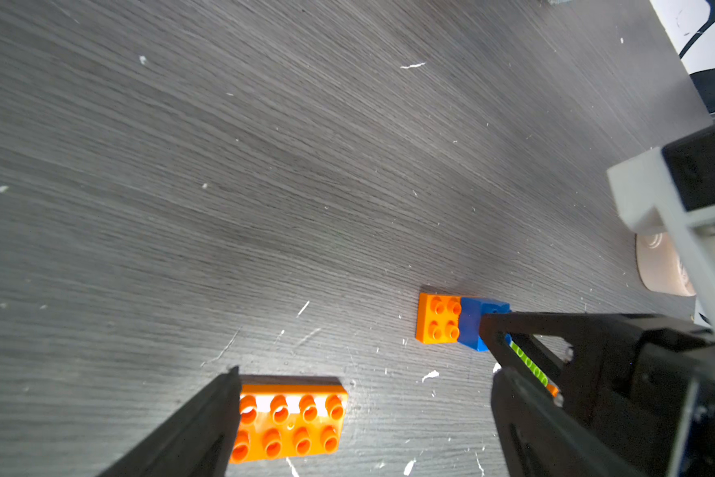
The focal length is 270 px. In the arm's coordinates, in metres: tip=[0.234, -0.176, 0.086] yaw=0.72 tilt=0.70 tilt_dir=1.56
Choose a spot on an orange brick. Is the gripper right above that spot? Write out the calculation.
Orange brick: pixel (440, 308)
Where the gripper would land: (299, 333)
Offset right in the picture ≈ 0.098 m
Offset up in the picture ≈ 0.006 m
Picture right, in the arm's axes = (cos(yaw), sin(yaw)) = (cos(0.72), sin(0.72)) = (0.752, 0.659)
Picture up, in the arm's axes = (-sin(yaw), cos(yaw)) = (-0.659, 0.752)
Move = offset right × picture right + offset up × picture up = 0.098 × (0.752, 0.659) + 0.006 × (-0.659, 0.752) = (0.070, 0.069) m
New position = tip + move = (0.234, -0.176) + (0.070, 0.069) = (0.304, -0.107) m
Distance to move = √(0.070² + 0.069²) = 0.098 m
Lined up (within 0.02 m)? 0.098 ≥ 0.02, so no
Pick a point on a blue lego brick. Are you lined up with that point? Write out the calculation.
Blue lego brick: pixel (475, 308)
Where the gripper would land: (299, 333)
Offset right in the picture ≈ 0.117 m
Offset up in the picture ≈ 0.006 m
Picture right, in the arm's axes = (cos(yaw), sin(yaw)) = (cos(0.72), sin(0.72)) = (0.752, 0.659)
Picture up, in the arm's axes = (-sin(yaw), cos(yaw)) = (-0.659, 0.752)
Move = offset right × picture right + offset up × picture up = 0.117 × (0.752, 0.659) + 0.006 × (-0.659, 0.752) = (0.084, 0.082) m
New position = tip + move = (0.234, -0.176) + (0.084, 0.082) = (0.318, -0.094) m
Distance to move = √(0.084² + 0.082²) = 0.117 m
Lined up (within 0.02 m)? 0.117 ≥ 0.02, so no
